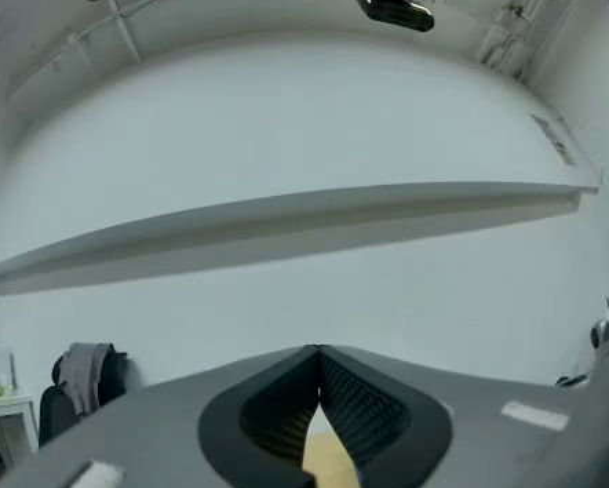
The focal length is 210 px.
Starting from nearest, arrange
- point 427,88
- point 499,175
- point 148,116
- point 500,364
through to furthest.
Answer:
point 500,364
point 499,175
point 148,116
point 427,88

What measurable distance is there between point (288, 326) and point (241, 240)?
359 millimetres

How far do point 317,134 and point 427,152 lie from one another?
1.507ft

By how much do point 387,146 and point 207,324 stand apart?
0.936 m

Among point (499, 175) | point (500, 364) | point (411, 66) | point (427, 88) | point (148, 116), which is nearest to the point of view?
point (500, 364)

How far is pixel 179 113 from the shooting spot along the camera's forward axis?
82.1 centimetres

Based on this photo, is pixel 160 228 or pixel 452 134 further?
pixel 452 134

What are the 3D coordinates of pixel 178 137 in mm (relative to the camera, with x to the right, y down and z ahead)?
(-534, -448, 759)

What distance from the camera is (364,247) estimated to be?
76.8 cm

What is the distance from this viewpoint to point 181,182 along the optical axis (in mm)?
670

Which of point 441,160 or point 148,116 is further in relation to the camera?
point 148,116

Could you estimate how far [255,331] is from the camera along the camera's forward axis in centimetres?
65.7

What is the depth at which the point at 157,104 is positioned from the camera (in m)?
0.872

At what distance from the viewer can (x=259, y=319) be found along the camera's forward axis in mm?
672

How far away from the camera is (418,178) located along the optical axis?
67.9 centimetres

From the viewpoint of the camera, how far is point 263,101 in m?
0.832

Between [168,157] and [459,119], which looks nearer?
[168,157]

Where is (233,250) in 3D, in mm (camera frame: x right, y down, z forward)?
(-267, 22, 764)

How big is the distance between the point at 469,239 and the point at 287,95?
3.502 ft

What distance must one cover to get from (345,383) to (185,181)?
0.788 meters

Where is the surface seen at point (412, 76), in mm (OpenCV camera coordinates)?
(653, -1064, 997)

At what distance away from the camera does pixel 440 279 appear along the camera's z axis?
0.718 meters

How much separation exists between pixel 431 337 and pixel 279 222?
72.7 centimetres
